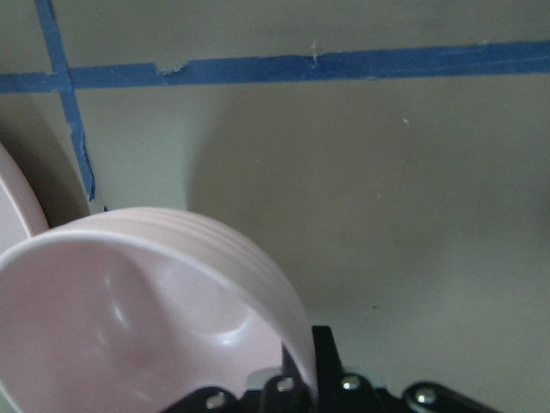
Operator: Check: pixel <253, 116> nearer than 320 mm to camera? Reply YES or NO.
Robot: YES
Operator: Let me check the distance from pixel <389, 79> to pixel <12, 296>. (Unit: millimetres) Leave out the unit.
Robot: 149
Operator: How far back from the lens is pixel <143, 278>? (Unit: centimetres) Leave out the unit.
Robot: 16.7
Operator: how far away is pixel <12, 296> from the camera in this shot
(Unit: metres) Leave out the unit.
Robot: 0.130
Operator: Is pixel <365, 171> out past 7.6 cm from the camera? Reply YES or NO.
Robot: YES
